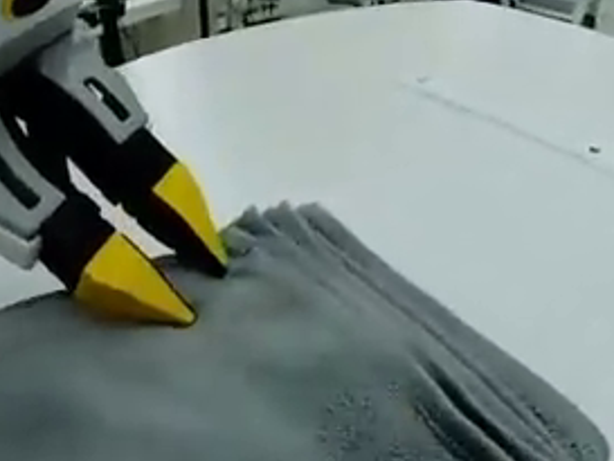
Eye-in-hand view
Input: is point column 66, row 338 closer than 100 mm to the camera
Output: no
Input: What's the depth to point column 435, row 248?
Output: 238 mm
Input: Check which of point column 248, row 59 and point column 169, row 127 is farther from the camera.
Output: point column 248, row 59
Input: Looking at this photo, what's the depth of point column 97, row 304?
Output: 171 mm
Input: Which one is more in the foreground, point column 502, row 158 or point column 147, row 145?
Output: point column 147, row 145
